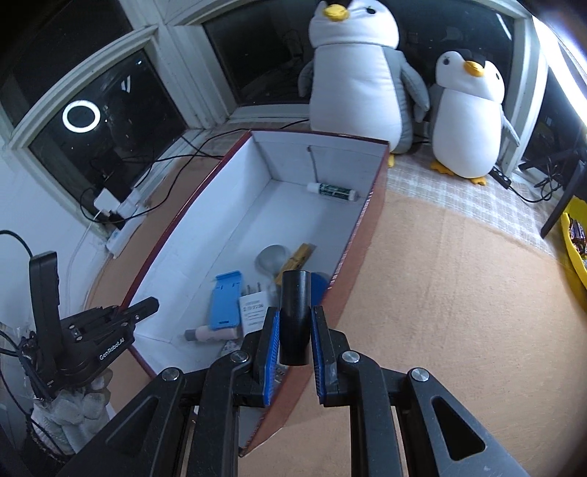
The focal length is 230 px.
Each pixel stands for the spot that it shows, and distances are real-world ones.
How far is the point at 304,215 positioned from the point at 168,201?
0.308 m

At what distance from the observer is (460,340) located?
0.622ft

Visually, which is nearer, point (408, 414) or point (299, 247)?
point (408, 414)

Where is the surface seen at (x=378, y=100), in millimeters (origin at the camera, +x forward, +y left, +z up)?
(246, -116, 215)

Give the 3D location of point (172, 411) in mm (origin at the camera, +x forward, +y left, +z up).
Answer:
(47, 36, -46)

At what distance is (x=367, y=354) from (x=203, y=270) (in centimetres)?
23.4

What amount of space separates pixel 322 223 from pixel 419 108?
244 millimetres

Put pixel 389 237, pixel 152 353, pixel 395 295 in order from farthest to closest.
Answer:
pixel 389 237 > pixel 395 295 > pixel 152 353

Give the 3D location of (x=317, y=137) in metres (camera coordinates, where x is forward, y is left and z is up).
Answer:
(0.247, -0.027, 0.143)

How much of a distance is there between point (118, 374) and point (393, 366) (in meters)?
0.408

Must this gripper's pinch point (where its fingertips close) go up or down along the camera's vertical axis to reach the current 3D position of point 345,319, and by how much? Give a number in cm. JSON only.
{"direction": "down", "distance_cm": 3.3}

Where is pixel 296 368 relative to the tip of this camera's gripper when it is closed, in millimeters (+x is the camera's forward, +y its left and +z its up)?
(8, 0, -39)

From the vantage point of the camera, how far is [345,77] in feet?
0.772

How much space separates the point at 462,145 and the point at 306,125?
327 millimetres

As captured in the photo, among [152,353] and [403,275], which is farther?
[403,275]

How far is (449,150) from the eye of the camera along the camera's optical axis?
257 mm

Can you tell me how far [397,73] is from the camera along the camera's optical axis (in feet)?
0.707

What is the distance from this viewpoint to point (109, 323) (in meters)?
0.155

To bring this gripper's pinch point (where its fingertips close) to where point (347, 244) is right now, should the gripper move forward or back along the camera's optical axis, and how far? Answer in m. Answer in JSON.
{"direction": "forward", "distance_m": 0.031}

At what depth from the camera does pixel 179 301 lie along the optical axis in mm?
269

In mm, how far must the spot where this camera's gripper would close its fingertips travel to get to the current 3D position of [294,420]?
153

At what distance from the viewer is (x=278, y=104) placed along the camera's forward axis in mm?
477

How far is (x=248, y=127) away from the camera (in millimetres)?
495

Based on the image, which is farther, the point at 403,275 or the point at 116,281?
the point at 116,281

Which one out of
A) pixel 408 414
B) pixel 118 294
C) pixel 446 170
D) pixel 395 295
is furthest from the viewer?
pixel 118 294

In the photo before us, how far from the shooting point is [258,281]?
0.281m

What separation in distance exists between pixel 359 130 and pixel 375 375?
0.322m
